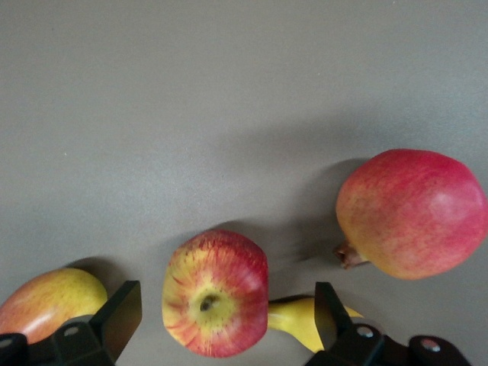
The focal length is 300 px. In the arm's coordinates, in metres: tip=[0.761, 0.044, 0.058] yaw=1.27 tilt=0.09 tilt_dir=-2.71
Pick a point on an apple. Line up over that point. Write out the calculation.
Apple: pixel (214, 305)
Going straight down, the gripper lands at: (227, 298)
Gap right in the image ~ -0.007 m
Gap up in the image ~ -0.003 m
Image right, in the arm's axes = (cos(yaw), sin(yaw)) = (cos(1.27), sin(1.27)) = (0.296, 0.955)
Image up, in the arm's axes = (-sin(yaw), cos(yaw)) = (-0.955, 0.296)
Move = gap right * image right + gap up * image up = -0.007 * (0.296, 0.955) + (-0.003) * (-0.955, 0.296) = (0.001, -0.008) m
Goal = tip + move = (0.761, 0.044) + (0.001, -0.008) = (0.762, 0.036) m
Length of the move = sqrt(0.001**2 + (-0.008)**2) = 0.008 m
Lined up to begin with (within 0.02 m)? 0.008 < 0.02, so yes
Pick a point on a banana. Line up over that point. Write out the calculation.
Banana: pixel (290, 314)
Going straight down, the gripper lands at: (227, 298)
Gap right in the image ~ 0.038 m
Gap up in the image ~ -0.028 m
Image right, in the arm's axes = (cos(yaw), sin(yaw)) = (cos(1.27), sin(1.27)) = (0.296, 0.955)
Image up, in the arm's axes = (-sin(yaw), cos(yaw)) = (-0.955, 0.296)
Move = gap right * image right + gap up * image up = 0.038 * (0.296, 0.955) + (-0.028) * (-0.955, 0.296) = (0.038, 0.028) m
Goal = tip + move = (0.761, 0.044) + (0.038, 0.028) = (0.799, 0.072) m
Length of the move = sqrt(0.038**2 + 0.028**2) = 0.047 m
Lined up to begin with (within 0.02 m)? 0.047 >= 0.02, so no
